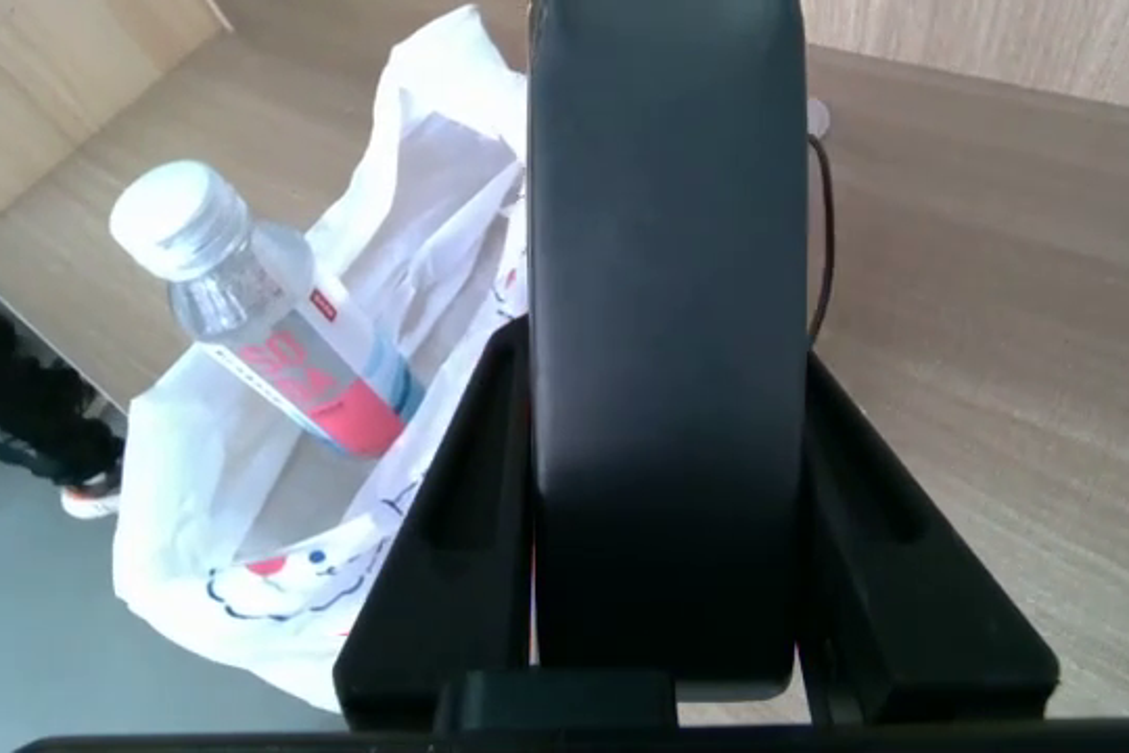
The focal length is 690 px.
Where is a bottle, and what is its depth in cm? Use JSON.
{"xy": [274, 321], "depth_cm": 25.2}
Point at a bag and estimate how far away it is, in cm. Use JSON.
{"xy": [260, 519], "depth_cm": 38.0}
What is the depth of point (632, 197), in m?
0.077
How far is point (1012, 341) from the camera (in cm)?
34.1
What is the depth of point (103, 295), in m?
0.516
